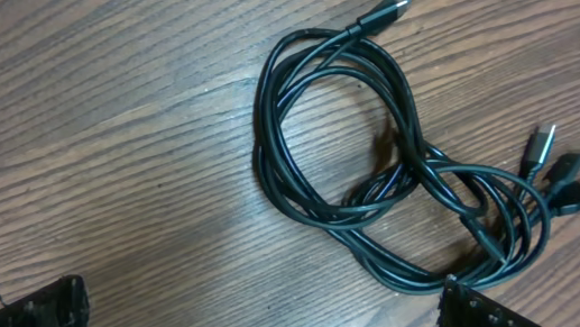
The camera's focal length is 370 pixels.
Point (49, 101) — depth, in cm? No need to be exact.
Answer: It's 19 centimetres away.
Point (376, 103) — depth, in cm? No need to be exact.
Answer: It's 23 centimetres away.
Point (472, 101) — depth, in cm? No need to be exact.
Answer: It's 24 centimetres away.
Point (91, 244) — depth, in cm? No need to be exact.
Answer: It's 19 centimetres away.
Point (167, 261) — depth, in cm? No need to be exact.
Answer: It's 20 centimetres away.
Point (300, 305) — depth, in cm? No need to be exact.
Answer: It's 21 centimetres away.
